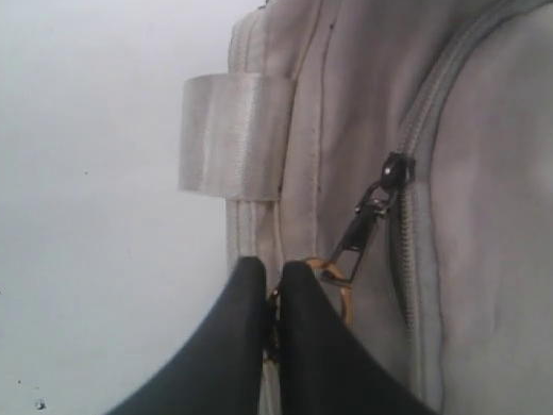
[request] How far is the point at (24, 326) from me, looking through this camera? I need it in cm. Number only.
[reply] 30.1
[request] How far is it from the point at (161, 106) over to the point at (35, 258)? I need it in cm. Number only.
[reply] 11.1
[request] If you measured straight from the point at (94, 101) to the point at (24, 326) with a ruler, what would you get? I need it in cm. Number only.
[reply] 13.2
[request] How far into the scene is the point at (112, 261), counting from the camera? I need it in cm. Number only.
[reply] 30.1
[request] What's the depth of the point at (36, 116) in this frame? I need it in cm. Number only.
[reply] 30.4
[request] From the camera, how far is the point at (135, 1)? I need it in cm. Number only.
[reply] 30.4
